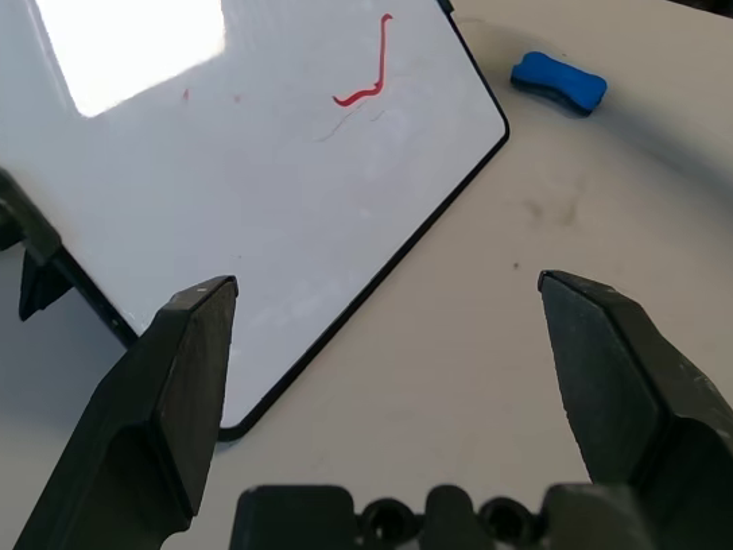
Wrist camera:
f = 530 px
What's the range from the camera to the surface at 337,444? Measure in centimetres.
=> 21 centimetres
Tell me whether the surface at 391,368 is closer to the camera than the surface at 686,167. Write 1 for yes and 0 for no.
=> 1
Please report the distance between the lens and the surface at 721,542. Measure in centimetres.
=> 7 centimetres
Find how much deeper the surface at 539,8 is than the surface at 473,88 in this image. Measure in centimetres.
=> 22 centimetres
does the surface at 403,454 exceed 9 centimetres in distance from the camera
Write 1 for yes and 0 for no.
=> 1
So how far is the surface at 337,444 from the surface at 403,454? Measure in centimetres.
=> 3 centimetres
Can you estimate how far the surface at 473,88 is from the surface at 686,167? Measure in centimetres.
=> 18 centimetres
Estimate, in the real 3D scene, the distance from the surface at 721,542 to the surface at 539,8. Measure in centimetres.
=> 62 centimetres
